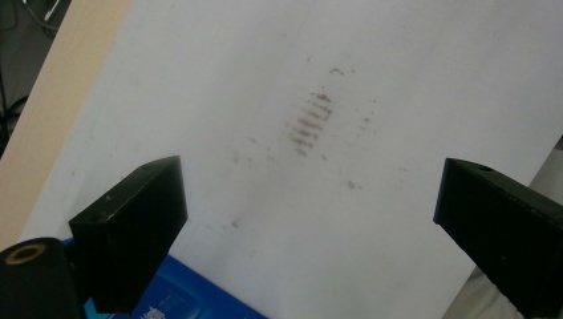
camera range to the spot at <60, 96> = 15 inches
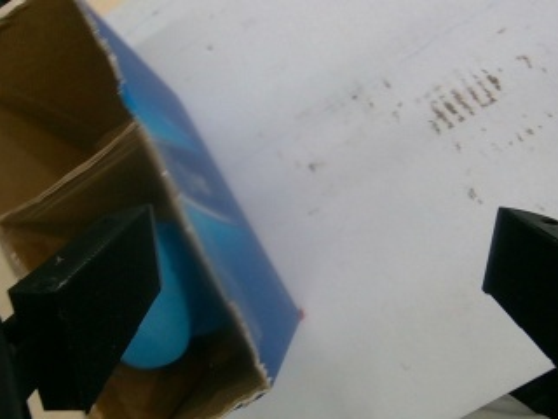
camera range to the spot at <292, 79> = 14 inches
